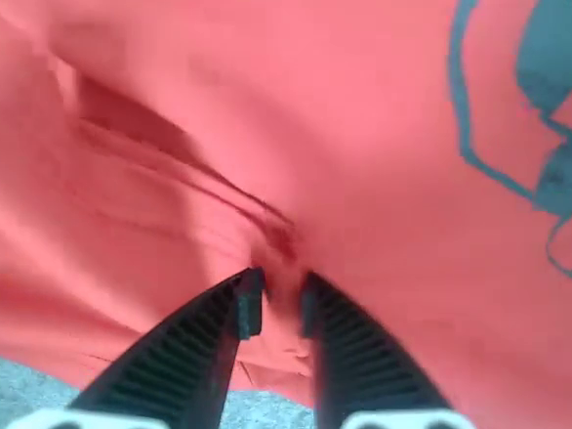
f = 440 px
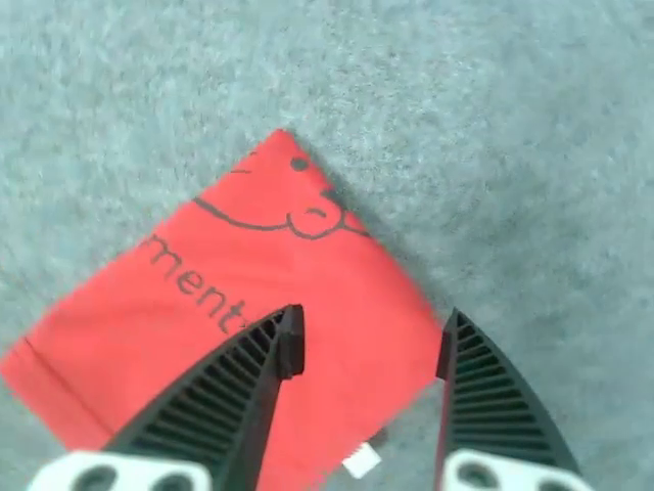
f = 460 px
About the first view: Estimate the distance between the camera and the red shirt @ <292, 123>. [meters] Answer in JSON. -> {"answer_m": 0.118}
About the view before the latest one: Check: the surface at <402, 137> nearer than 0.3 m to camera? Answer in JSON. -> {"answer": true}
